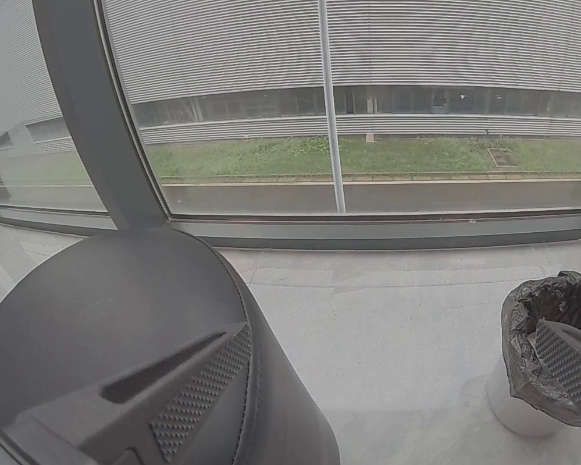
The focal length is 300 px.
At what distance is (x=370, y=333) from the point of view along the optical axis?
657 millimetres

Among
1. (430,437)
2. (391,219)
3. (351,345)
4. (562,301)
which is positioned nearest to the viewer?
(562,301)

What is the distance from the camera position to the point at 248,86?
693mm

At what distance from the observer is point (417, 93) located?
59.3 centimetres

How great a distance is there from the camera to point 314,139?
0.741 m

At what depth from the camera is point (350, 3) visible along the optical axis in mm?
505

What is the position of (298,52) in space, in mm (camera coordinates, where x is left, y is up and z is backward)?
(1, 393, -607)

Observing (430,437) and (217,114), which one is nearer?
(430,437)

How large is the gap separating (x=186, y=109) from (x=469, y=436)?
967mm

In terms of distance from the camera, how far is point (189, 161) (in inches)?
34.91

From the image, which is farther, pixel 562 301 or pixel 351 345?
pixel 351 345

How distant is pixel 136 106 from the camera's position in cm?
80.9

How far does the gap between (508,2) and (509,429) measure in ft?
2.845

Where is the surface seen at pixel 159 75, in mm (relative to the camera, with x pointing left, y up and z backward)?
(363, 383, -732)

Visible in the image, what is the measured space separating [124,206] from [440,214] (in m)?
0.905

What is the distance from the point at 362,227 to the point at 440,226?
0.224m

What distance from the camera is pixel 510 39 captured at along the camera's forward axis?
0.442m

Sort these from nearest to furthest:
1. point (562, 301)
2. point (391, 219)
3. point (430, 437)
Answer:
point (562, 301)
point (430, 437)
point (391, 219)

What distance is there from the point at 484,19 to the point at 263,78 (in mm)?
523

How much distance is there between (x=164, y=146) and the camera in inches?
34.54

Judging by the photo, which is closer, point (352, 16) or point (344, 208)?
point (352, 16)

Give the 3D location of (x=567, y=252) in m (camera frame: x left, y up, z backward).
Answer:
(-0.767, -0.092, -0.629)

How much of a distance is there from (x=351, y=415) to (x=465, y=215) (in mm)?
605
